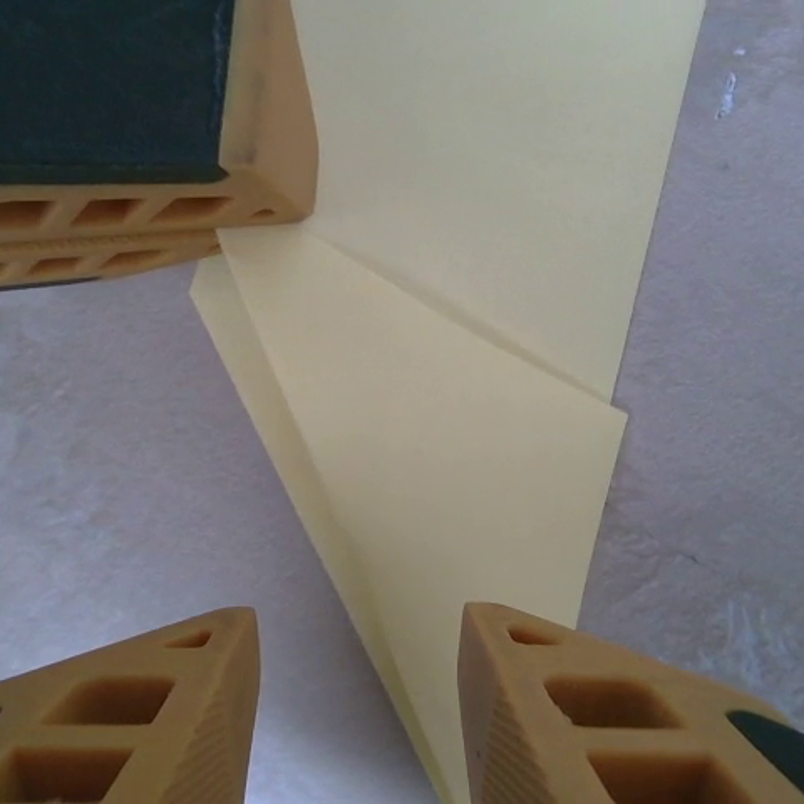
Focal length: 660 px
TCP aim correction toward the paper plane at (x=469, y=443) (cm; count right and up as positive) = 2.3, 0.0
